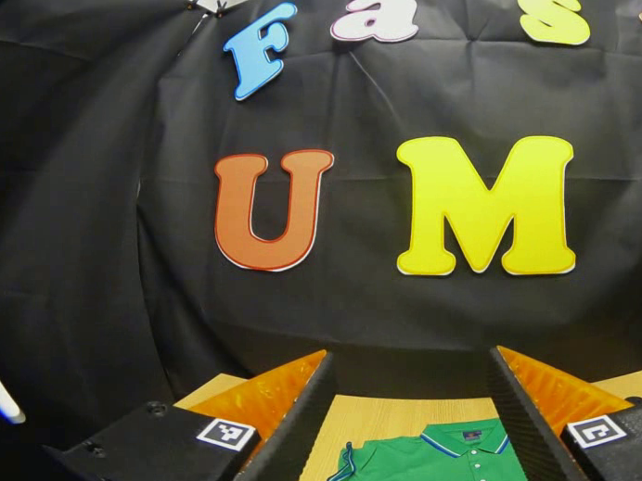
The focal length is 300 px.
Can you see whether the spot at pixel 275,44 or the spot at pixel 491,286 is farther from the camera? The spot at pixel 275,44, it's more distant.
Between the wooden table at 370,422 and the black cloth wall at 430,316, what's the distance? They're about 10.6 inches apart.
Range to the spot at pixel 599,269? Maybe 15.1 inches.
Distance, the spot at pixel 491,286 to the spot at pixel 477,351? Around 6.0 inches.
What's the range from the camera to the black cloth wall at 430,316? It's 19.9 inches away.
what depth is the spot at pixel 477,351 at Around 18.8 inches.
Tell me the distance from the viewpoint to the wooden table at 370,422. Approximately 18.4 inches.
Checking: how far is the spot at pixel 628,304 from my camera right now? 13.9 inches, roughly.
